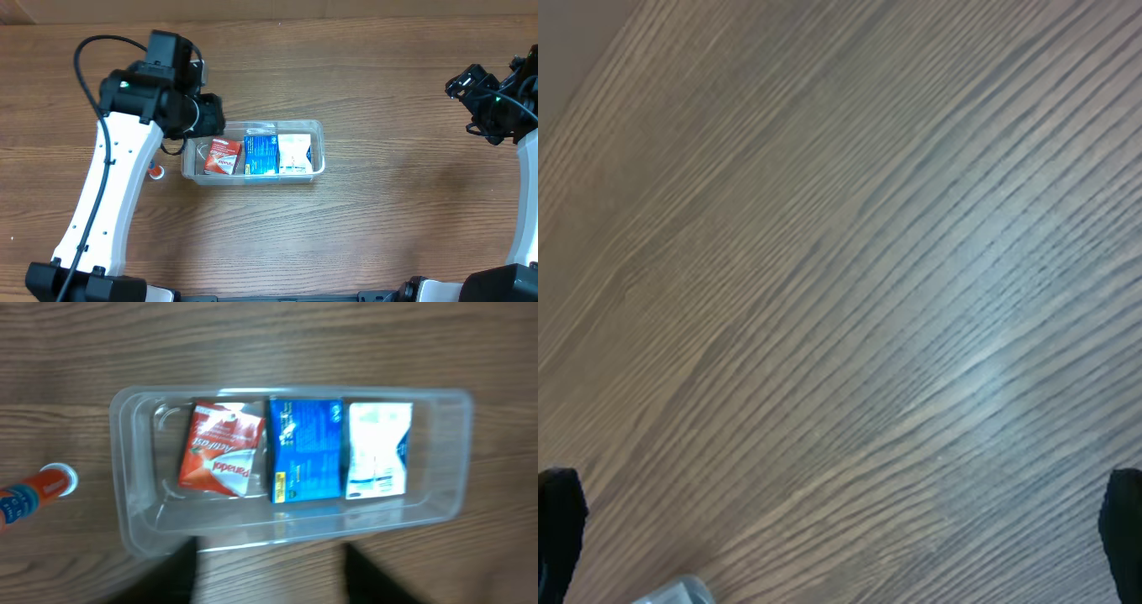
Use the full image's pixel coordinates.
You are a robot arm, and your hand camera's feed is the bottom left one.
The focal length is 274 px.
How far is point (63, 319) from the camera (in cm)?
25.5
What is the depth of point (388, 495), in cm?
32.0
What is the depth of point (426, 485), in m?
0.39
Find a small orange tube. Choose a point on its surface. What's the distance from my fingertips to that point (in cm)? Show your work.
Where the fingertips would meet: at (267, 550), depth: about 9.5 cm
Small orange tube: at (24, 497), depth: about 20.3 cm
Forward = object depth - fingertip depth = 20.3 - 9.5 = 10.8 cm
Right of the fingertips: about -18.4 cm
Down from the fingertips: about -0.1 cm
Straight-line distance = sqrt(forward^2 + right^2 + down^2) = sqrt(10.8^2 + (-18.4)^2 + (-0.1)^2) = 21.3 cm
